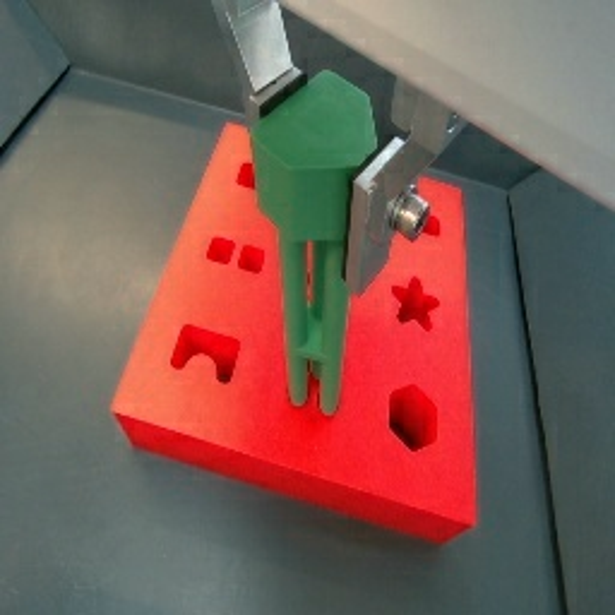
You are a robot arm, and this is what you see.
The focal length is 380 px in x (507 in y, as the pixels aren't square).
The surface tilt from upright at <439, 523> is 0°.
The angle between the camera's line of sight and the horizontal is 55°.
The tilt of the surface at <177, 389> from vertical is 89°.
